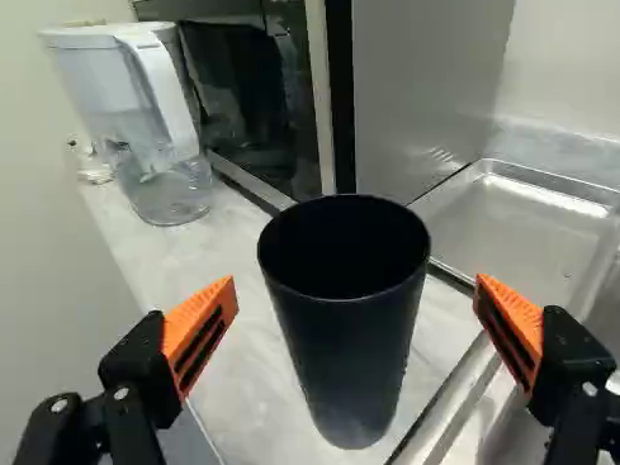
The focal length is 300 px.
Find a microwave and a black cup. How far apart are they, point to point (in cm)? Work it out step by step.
Microwave: pixel (345, 38), depth ≈ 24.7 cm
Black cup: pixel (345, 256), depth ≈ 21.2 cm
Gap across the image ≈ 17.5 cm
Depth gap = 24.7 − 21.2 = 3.5 cm
Distance = √(gap across the image² + depth gap²) = √(17.5² + 3.5²) = 17.8 cm
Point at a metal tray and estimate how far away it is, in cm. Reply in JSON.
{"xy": [539, 231], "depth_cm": 42.7}
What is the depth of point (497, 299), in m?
0.151
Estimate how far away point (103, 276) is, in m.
0.749
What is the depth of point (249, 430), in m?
0.233
